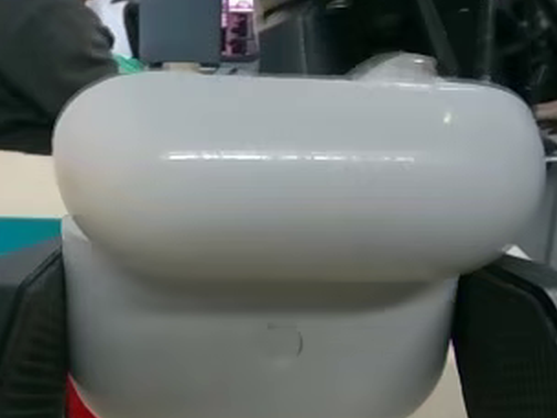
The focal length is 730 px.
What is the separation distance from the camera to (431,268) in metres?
0.082

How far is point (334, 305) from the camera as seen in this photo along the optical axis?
0.282ft

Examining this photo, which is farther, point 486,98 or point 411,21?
point 411,21

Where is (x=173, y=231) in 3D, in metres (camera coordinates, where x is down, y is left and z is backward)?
(0.002, 0.011, -0.074)

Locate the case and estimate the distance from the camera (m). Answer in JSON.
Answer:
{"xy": [301, 253], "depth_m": 0.077}

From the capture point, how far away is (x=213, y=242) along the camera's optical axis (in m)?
0.075

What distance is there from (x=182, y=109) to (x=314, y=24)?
0.088 meters

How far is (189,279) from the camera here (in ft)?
0.265

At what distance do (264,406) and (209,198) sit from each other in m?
0.030

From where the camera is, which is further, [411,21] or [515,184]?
[411,21]

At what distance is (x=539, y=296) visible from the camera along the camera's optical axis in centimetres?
8.0

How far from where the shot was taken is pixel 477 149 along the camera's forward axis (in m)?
0.079

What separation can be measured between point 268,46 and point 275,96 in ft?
0.298

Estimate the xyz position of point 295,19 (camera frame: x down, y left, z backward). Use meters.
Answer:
(-0.041, -0.003, -0.159)

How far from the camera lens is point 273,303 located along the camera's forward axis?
0.278 feet

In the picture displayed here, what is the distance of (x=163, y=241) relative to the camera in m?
0.074

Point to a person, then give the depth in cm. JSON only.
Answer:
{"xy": [33, 32], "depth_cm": 94.2}
